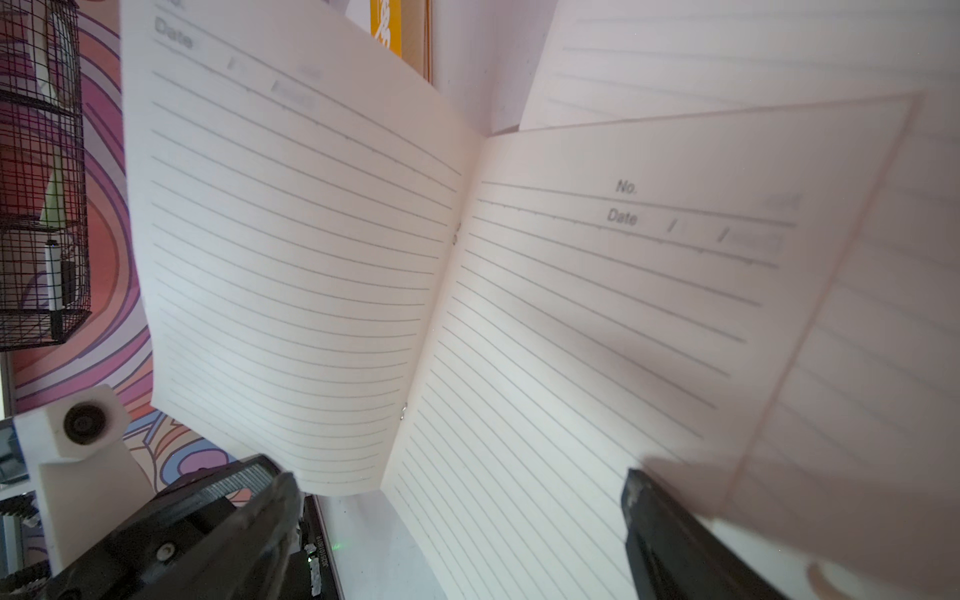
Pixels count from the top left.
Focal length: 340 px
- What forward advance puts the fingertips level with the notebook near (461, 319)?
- 8.5 centimetres.
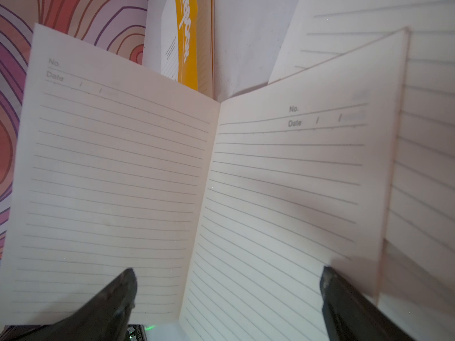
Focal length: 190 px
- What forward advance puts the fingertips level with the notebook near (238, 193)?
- 7.5 centimetres.
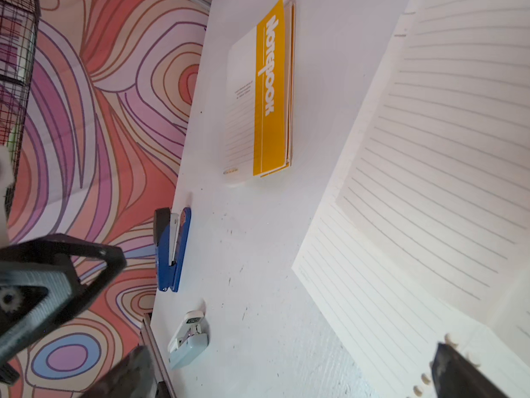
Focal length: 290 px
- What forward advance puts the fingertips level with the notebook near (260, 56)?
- 36.3 centimetres.
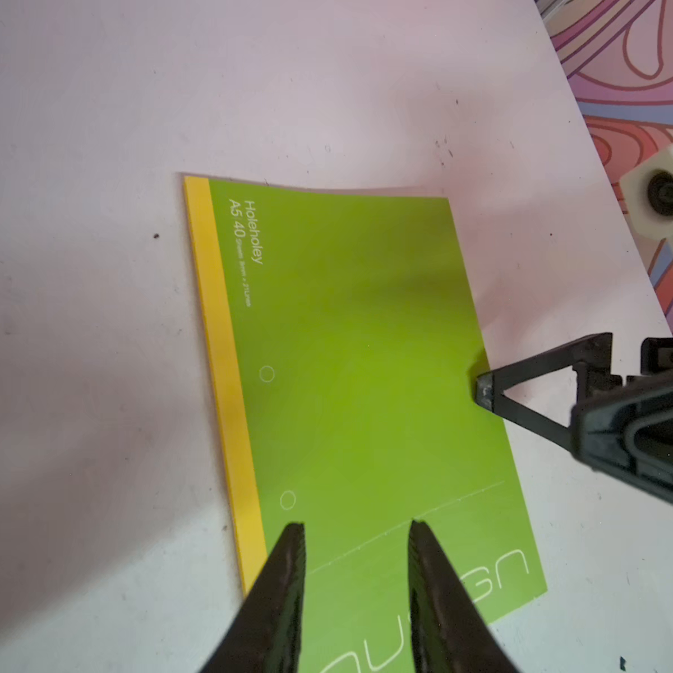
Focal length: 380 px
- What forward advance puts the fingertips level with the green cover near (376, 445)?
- 7.5 centimetres.
